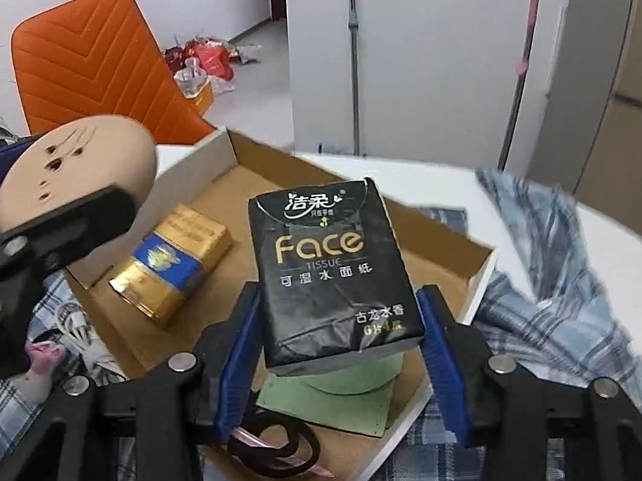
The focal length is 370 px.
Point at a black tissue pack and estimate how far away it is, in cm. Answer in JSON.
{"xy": [336, 290], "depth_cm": 10.9}
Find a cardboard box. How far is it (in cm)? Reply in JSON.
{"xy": [229, 168], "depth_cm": 32.4}
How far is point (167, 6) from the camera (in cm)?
219.8
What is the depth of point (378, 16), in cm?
113.3
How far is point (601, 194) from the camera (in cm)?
78.7
